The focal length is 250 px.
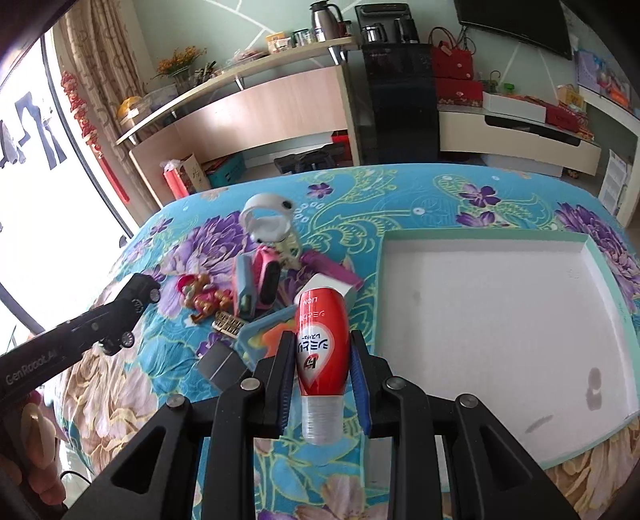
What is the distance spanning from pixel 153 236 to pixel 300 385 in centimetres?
50.5

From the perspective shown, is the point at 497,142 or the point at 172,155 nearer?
the point at 497,142

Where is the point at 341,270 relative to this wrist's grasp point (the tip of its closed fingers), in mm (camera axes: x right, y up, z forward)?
(22, 41, 131)

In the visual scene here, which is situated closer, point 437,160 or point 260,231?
point 260,231

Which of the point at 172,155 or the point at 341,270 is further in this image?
the point at 172,155

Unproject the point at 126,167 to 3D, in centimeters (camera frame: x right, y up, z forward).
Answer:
(-119.3, 66.6, 106.2)

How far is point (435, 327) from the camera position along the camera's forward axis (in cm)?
19.4

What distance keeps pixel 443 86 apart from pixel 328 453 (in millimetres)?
1546

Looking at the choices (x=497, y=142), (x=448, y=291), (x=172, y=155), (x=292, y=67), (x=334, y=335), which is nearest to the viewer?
(x=334, y=335)

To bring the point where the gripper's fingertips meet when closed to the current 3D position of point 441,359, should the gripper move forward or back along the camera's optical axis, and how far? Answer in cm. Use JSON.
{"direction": "forward", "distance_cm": 4.5}

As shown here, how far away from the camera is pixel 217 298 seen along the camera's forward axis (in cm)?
25.6

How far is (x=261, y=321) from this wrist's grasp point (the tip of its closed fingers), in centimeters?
8.6

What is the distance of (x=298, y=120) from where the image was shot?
4.037 ft

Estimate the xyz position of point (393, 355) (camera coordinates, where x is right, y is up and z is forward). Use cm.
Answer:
(6.1, -6.6, 18.9)

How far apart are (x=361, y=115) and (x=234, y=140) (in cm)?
83.1

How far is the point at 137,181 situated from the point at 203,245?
1358mm

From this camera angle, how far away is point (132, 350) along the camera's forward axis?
25.1 cm

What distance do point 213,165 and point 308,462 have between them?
1.752 m

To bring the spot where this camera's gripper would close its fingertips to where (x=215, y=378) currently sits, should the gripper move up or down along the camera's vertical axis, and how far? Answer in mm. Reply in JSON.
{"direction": "down", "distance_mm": 50}

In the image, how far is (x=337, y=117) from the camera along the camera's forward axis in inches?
46.75

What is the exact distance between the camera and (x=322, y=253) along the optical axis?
11.62 inches

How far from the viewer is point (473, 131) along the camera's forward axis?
3.039 ft

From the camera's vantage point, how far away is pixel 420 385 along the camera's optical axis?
0.542 feet

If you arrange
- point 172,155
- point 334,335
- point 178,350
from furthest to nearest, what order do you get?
point 172,155
point 178,350
point 334,335

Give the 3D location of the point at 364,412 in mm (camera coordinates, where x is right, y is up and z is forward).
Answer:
(15, -44, 70)

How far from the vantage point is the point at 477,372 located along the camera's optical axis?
156 mm

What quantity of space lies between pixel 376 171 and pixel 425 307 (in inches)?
10.32
